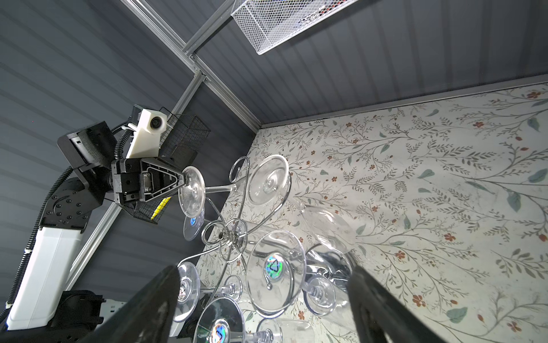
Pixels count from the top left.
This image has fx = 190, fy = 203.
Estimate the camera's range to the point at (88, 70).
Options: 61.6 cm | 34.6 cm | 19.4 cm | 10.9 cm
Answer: 61.6 cm
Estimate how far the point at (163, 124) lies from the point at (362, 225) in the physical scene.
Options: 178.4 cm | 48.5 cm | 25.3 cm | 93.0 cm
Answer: 48.5 cm
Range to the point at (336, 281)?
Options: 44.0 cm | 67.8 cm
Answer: 44.0 cm
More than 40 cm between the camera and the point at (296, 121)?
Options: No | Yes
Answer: Yes
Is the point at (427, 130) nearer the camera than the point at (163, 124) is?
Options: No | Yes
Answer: No
